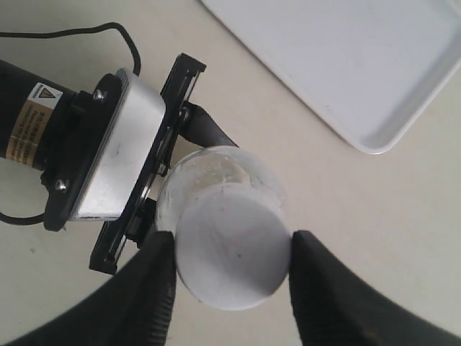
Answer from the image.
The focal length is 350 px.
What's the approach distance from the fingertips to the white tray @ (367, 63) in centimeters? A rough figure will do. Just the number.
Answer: 28
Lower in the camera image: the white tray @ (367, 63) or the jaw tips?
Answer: the jaw tips
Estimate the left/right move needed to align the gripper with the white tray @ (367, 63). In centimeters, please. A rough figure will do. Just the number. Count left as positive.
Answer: -15
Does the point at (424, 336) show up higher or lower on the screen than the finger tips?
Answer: lower
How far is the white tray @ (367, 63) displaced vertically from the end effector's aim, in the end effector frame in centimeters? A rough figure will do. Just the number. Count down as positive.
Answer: -4
